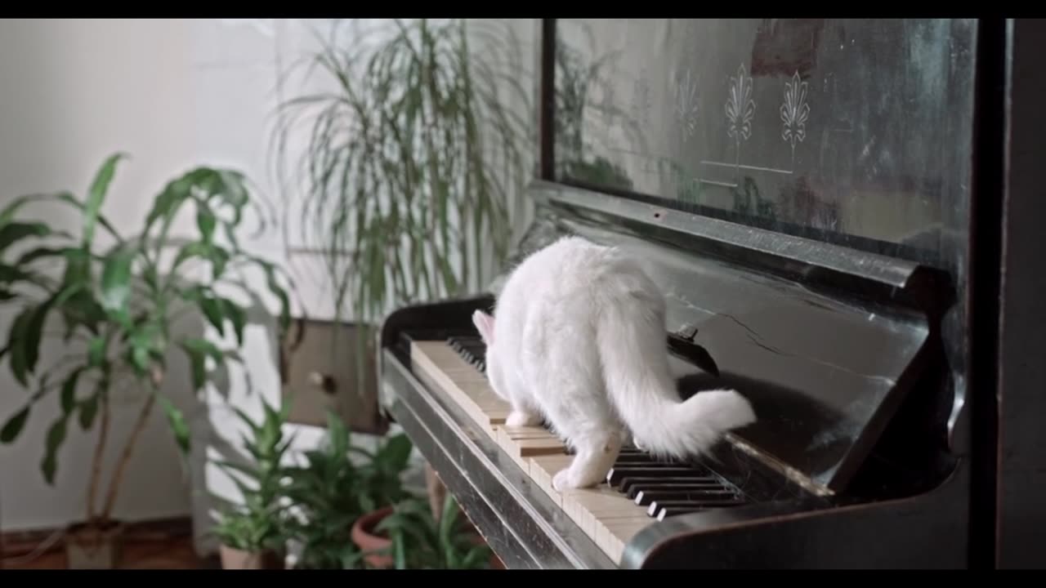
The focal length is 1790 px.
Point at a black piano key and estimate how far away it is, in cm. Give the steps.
Location: (683, 495)
Opposite edges: (633, 498), (735, 494)
Size in the image = sqrt((735 - 633)^2 + (498 - 494)^2) = 102 px
Real size ≈ 10.3 cm
Depth = focal length * real size / size in the image = 1790 * 10.3 / 102 = 180.8 cm
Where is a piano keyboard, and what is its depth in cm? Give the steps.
Location: (546, 456)
Opposite edges: (411, 359), (744, 503)
Size in the image = sqrt((744 - 411)^2 + (503 - 359)^2) = 363 px
Real size ≈ 37.7 cm
Depth = focal length * real size / size in the image = 1790 * 37.7 / 363 = 185.9 cm
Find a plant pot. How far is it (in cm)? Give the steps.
Location: (250, 559)
Opposite edges: (222, 557), (284, 561)
Size in the image = sqrt((284 - 222)^2 + (561 - 557)^2) = 62 px
Real size ≈ 12.6 cm
Depth = focal length * real size / size in the image = 1790 * 12.6 / 62 = 363.8 cm
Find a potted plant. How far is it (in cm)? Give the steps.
Location: (408, 160)
Opposite edges: (361, 386), (443, 19)
Size in the image = sqrt((443 - 361)^2 + (386 - 19)^2) = 376 px
Real size ≈ 69.1 cm
Depth = focal length * real size / size in the image = 1790 * 69.1 / 376 = 329.0 cm
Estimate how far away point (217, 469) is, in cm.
399.3
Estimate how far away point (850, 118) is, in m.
1.797
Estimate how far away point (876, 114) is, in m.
1.758
